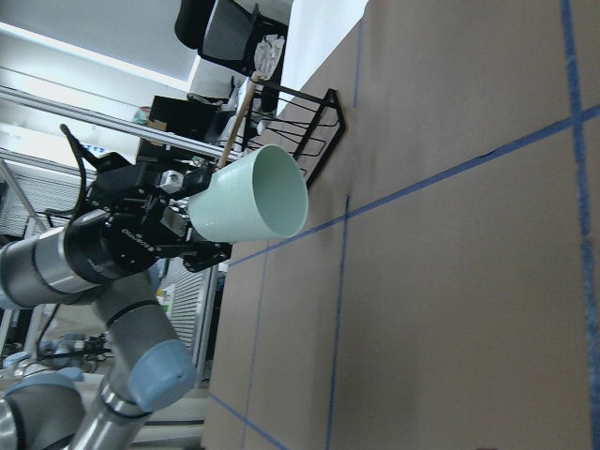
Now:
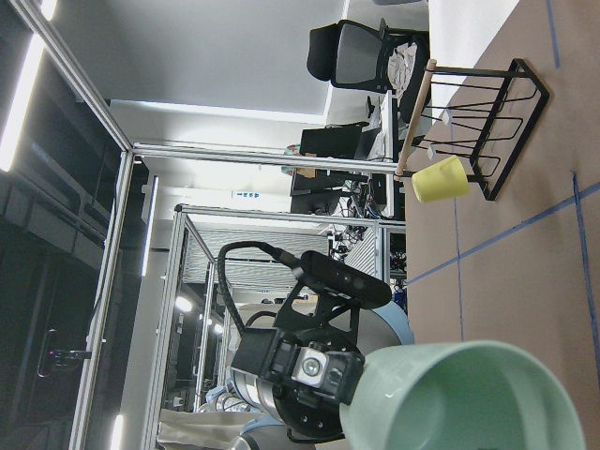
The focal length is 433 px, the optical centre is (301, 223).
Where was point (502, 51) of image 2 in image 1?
[323, 79]
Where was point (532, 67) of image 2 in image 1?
[339, 100]
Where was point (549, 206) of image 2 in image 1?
[330, 220]
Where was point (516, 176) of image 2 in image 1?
[314, 189]
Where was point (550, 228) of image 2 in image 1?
[327, 237]
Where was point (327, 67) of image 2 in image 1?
[196, 35]
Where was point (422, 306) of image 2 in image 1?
[234, 288]
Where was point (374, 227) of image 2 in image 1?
hidden
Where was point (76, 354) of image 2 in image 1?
out of view
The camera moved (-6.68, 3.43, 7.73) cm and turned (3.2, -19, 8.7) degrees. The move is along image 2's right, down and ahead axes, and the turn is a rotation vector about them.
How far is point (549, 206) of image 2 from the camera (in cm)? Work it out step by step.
Same point in image 1: (330, 220)
Lens distortion: small
With the camera's turn undone = (330, 220) rotated by (-3.2, 19, -8.7) degrees = (484, 229)
Shift in x = 484 - 549 = -65 px
Pixels from centre = 484 - 301 = 183 px
Depth = (focal length * move right - pixels from centre * move ahead) / shift = (433 * (-6.68) - 183 * 7.73) / (-65) = (-2892.44 - 1414.59) / (-65) = -4307.03 / (-65) = 66.3 cm
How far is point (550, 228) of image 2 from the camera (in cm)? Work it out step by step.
Same point in image 1: (327, 237)
Lens distortion: small
With the camera's turn undone = (327, 237) rotated by (-3.2, 19, -8.7) degrees = (484, 247)
Shift in x = 484 - 550 = -66 px
Pixels from centre = 484 - 301 = 183 px
Depth = (focal length * move right - pixels from centre * move ahead) / shift = (433 * (-6.68) - 183 * 7.73) / (-66) = (-2892.44 - 1414.59) / (-66) = -4307.03 / (-66) = 65.3 cm
